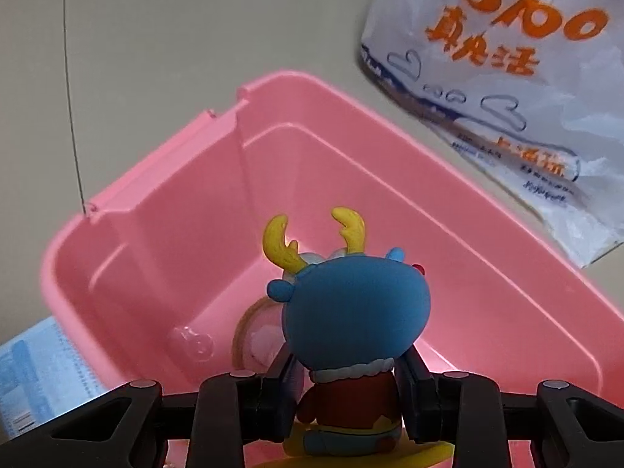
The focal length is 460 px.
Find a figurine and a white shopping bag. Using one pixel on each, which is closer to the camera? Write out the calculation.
Figurine: at (356, 309), depth ≈ 11.1 cm
White shopping bag: at (546, 42), depth ≈ 31.1 cm
Depths: 11.1 < 31.1
Closer: figurine
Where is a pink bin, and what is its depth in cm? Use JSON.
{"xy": [151, 284], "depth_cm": 25.5}
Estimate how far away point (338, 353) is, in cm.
11.1
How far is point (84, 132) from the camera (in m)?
0.391
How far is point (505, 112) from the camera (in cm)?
38.1
